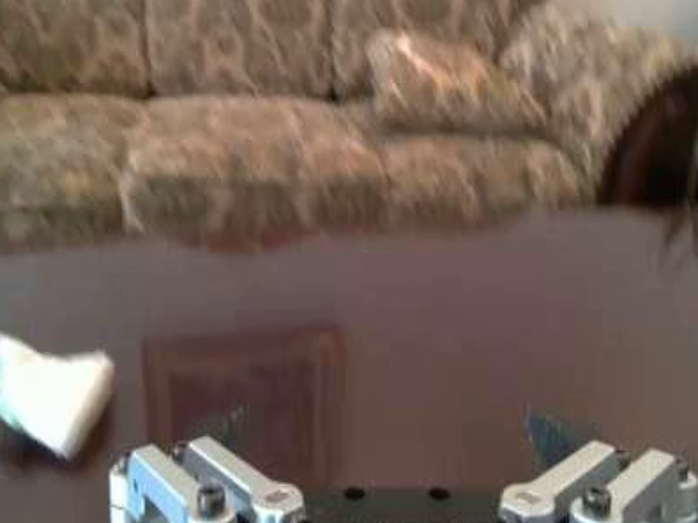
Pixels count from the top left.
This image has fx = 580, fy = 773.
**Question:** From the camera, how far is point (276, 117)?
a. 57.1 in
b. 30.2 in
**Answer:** a. 57.1 in

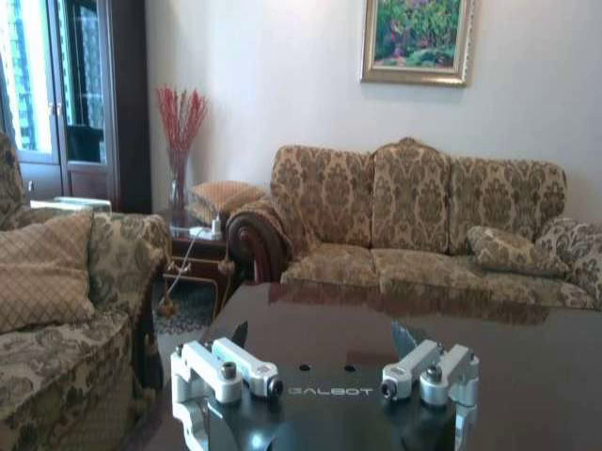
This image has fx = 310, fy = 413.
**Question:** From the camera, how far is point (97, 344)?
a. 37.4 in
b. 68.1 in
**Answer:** a. 37.4 in

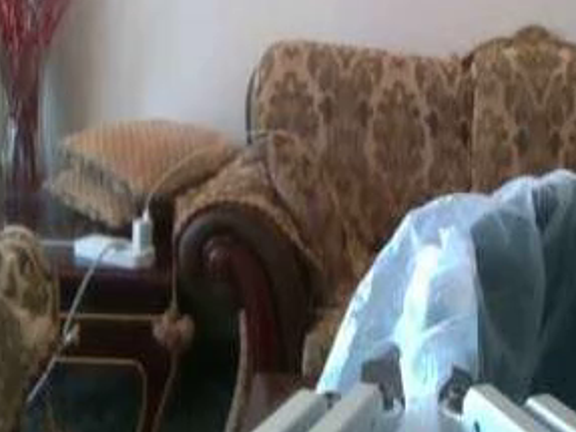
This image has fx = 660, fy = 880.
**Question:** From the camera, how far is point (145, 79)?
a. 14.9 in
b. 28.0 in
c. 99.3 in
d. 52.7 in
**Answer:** c. 99.3 in

